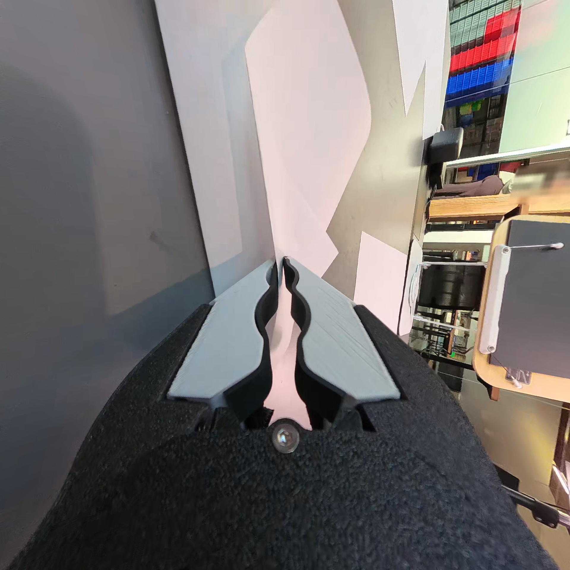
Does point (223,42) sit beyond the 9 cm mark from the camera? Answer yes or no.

yes

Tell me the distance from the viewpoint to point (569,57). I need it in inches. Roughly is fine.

~112 in

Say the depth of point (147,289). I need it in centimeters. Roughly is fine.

~10 cm

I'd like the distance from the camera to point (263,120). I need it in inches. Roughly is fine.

~6 in

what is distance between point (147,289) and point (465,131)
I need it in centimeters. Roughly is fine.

~574 cm

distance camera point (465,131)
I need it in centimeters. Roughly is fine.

~410 cm

